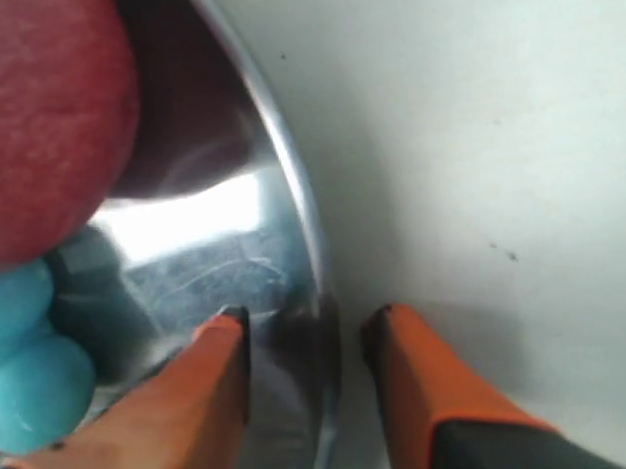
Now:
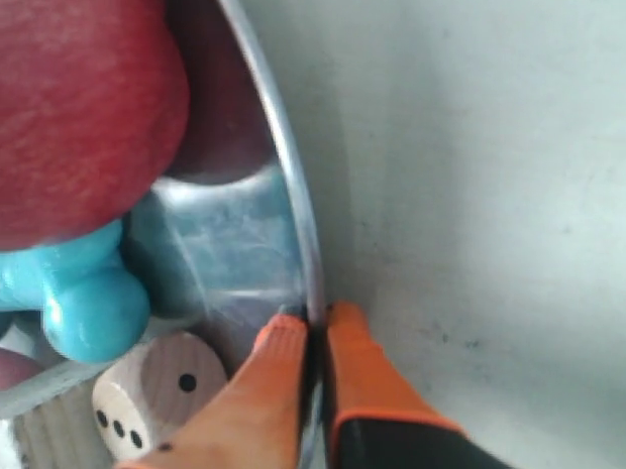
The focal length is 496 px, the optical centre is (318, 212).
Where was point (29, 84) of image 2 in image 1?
out of view
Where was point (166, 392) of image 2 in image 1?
out of view
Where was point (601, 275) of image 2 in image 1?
out of view
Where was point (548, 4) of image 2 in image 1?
out of view
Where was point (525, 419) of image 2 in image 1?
out of view
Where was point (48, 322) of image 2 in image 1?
out of view
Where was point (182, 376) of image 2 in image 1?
out of view
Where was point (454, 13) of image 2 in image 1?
out of view
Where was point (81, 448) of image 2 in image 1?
out of view
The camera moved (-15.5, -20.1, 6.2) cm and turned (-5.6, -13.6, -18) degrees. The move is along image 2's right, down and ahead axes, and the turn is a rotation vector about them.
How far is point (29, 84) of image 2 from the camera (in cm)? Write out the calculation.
In image 1: out of view, so can't triangulate
Depth: about 9.7 cm
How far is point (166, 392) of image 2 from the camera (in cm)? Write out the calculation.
In image 1: out of view, so can't triangulate
Depth: about 13.8 cm
